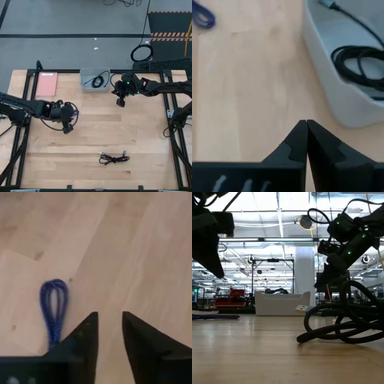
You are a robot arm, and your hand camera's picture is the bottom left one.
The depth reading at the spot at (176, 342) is 6.4 cm.
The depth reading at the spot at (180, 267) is 21.2 cm.
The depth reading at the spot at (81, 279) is 20.8 cm.
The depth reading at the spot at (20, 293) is 20.4 cm.
